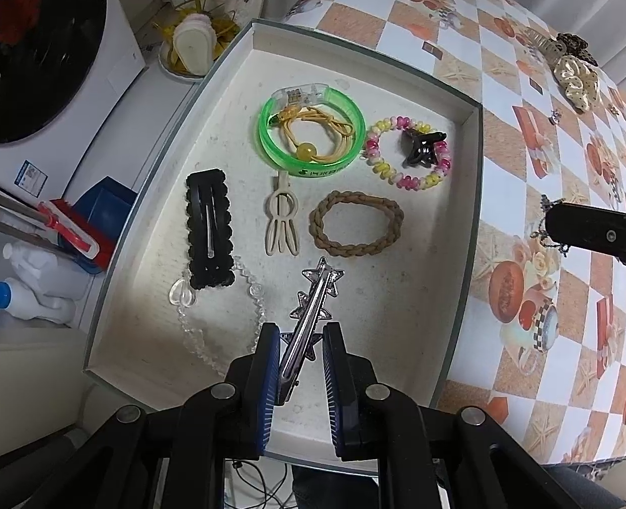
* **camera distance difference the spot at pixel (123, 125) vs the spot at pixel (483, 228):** 54.5 cm
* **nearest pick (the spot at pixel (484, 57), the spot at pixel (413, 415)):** the spot at pixel (413, 415)
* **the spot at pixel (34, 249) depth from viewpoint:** 47.8 cm
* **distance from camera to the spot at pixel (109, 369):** 15.6 cm
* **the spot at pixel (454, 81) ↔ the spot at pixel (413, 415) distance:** 32.2 cm
